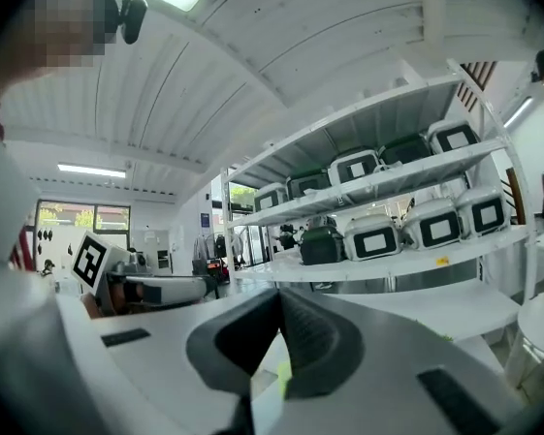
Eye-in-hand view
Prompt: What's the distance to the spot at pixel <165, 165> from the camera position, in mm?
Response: Measured from the camera, the spot at pixel <165, 165> is 2143 mm away.

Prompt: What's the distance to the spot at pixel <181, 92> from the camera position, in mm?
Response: Measured from the camera, the spot at pixel <181, 92> is 1182 mm away.

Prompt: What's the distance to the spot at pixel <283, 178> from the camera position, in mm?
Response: Measured from the camera, the spot at pixel <283, 178> is 1497 mm away.

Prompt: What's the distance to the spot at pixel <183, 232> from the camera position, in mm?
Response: Measured from the camera, the spot at pixel <183, 232> is 3802 mm away.

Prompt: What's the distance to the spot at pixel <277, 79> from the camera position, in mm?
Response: Measured from the camera, the spot at pixel <277, 79> is 1262 mm away.

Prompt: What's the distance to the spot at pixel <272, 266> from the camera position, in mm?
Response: Measured from the camera, the spot at pixel <272, 266> is 1172 mm away.

